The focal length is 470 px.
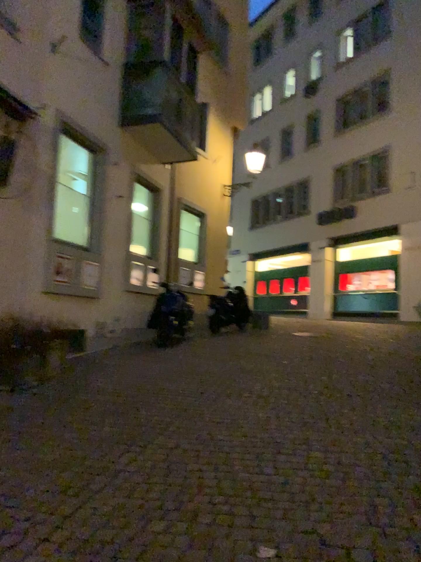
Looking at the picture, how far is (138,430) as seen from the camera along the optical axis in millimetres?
3822

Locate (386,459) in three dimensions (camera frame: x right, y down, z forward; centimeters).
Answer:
(119, 124, 316)

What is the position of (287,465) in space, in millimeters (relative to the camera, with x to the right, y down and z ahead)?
(511, 1253, 3074)

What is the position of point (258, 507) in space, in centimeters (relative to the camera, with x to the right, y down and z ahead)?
(27, 125, 252)

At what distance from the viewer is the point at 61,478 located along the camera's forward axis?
2.89 meters

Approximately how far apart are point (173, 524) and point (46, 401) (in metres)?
2.51

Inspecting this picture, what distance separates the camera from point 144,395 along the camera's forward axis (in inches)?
194

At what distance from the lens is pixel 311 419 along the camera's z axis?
13.3ft

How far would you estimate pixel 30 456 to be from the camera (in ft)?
10.5

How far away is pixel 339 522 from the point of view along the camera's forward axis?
7.72 feet

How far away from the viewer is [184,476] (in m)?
2.94

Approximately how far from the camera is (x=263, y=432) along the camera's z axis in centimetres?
375

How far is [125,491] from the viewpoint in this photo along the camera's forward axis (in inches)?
108

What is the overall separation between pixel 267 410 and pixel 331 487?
1628 mm
